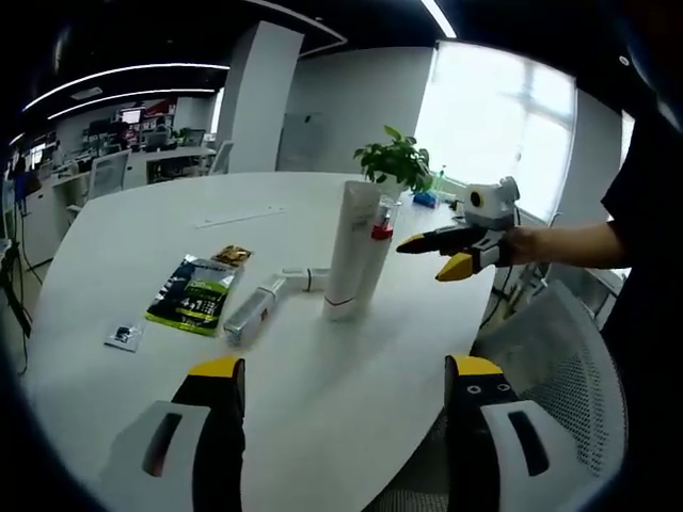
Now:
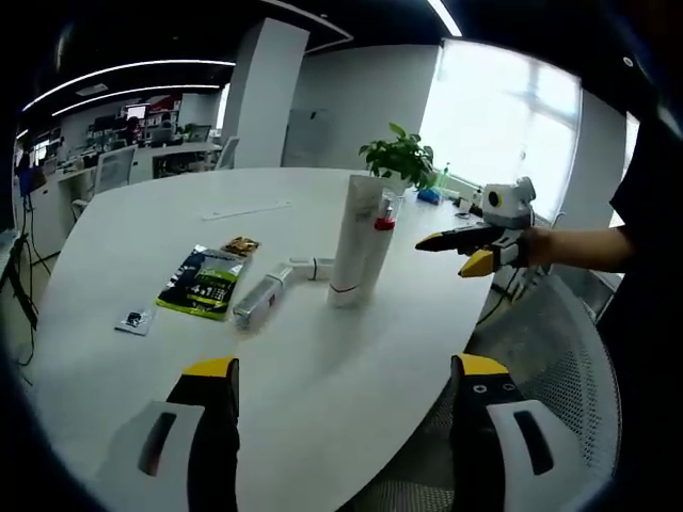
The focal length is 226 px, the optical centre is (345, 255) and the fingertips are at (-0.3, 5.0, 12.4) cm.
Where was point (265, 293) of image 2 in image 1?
[257, 307]
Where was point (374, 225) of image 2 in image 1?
[370, 234]
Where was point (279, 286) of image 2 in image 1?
[271, 299]
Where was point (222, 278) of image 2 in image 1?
[212, 291]
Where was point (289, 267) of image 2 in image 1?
[282, 278]
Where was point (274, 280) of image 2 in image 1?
[266, 292]
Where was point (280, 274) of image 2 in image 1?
[272, 286]
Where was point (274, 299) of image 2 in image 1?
[267, 313]
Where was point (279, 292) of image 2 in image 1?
[271, 306]
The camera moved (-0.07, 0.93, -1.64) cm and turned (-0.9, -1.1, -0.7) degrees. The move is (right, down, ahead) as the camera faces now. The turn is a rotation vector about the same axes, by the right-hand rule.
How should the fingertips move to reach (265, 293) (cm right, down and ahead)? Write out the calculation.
In image 1: (257, 307)
Lens distortion: small
With the camera's turn undone = (257, 307) rotated by (0.9, 1.1, 0.7) degrees = (262, 302)
Parallax in y = 302 − 293 = 9 px, too small to triangulate
Estimated depth ≈ 27.7 cm
Right of the camera ≈ -10.4 cm
Down from the camera ≈ 5.0 cm
Offset = (right, down, depth) − fingertips = (-10.4, 5.0, 27.7) − (-0.3, 5.0, 12.4) = (-10.1, 0.0, 15.3) cm
Between the fingers? no
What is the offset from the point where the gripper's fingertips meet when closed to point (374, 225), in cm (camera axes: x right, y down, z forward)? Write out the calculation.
In image 1: (370, 234)
Lens distortion: small
With the camera's turn undone = (370, 234) rotated by (0.9, 1.1, 0.7) degrees = (375, 231)
Parallax in y = 231 − 225 = 6 px, too small to triangulate
Estimated depth ≈ 28.3 cm
Right of the camera = (x − centre x) × depth / focal length = (374 − 345) × 28.3 / 226 = 3.6 cm
Down from the camera = (y − centre y) × depth / focal length = (225 − 255) × 28.3 / 226 = -3.8 cm
Offset = (right, down, depth) − fingertips = (3.6, -3.8, 28.3) − (-0.3, 5.0, 12.4) = (3.9, -8.8, 15.9) cm
Between the fingers? no
